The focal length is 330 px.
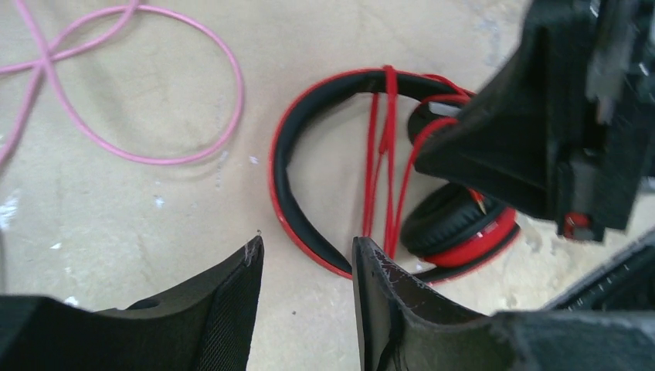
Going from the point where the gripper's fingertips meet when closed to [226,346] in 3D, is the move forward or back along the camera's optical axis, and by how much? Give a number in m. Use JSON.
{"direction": "back", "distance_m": 0.058}

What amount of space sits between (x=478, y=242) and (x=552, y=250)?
0.609 feet

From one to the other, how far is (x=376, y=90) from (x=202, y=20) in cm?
14.3

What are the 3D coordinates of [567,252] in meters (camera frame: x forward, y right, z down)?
(0.345, 0.247, 0.067)

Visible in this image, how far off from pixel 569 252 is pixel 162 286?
0.39 metres

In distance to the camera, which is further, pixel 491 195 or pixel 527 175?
pixel 491 195

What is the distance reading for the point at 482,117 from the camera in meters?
0.14

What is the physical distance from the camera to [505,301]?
31.3cm

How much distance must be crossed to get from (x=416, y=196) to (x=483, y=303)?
120 millimetres

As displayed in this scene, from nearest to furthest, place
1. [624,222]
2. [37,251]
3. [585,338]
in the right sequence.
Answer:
[585,338] → [624,222] → [37,251]

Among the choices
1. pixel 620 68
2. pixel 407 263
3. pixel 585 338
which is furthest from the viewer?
pixel 407 263

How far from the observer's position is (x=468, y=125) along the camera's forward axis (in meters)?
0.15

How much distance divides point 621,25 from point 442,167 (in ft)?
0.35

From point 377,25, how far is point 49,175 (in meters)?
0.28

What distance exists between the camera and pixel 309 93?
0.778ft

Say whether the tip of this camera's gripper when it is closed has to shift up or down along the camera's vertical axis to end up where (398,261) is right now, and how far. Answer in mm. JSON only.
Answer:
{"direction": "down", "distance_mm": 37}

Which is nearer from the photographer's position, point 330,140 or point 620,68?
point 620,68

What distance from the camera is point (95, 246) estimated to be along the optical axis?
8.41 inches

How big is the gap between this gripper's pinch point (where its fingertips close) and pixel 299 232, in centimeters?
7.0

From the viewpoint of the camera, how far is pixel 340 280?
0.26 m

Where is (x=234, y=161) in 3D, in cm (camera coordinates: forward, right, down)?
(24.7, -7.3, -2.0)

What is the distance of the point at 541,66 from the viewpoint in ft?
0.36

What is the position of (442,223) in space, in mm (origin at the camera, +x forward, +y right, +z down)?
(215, 71, 23)

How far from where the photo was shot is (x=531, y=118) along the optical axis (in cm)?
12.9

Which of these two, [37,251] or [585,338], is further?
[37,251]

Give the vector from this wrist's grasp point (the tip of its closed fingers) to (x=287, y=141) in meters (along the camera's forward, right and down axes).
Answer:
(0.077, -0.023, -0.057)

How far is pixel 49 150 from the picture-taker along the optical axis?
21.1cm
